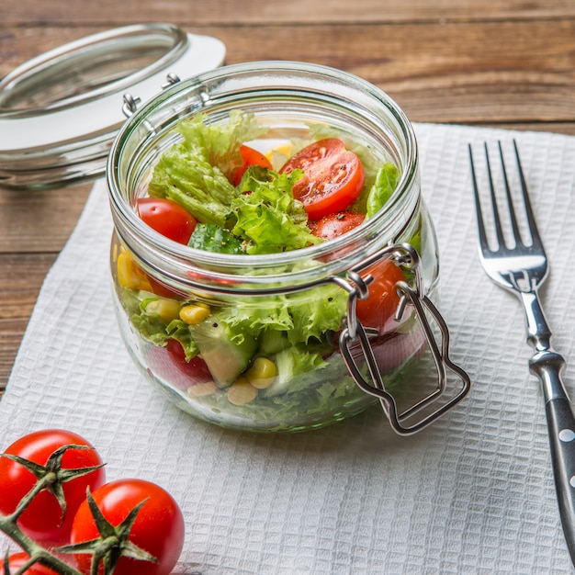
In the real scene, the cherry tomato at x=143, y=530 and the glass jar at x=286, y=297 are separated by 8.4 cm, point to point.
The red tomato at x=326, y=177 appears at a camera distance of 43.3 cm.
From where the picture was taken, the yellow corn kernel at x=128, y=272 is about 42.7 cm away.
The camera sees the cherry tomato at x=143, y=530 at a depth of 38.7 cm.
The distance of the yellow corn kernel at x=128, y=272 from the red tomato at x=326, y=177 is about 7.5 cm.
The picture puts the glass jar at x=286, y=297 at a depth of 39.5 cm.
